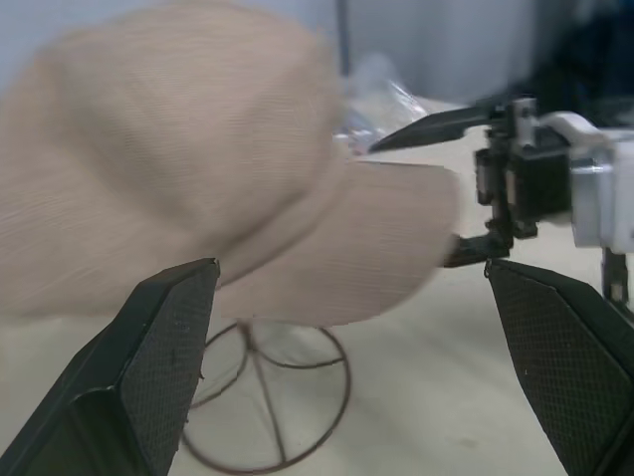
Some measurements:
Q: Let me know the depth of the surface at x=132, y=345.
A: 2.4 in
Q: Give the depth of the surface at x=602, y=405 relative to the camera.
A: 2.5 in
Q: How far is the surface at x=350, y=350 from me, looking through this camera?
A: 13.7 in
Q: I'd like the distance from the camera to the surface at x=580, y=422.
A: 2.7 in
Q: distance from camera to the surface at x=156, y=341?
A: 2.6 in
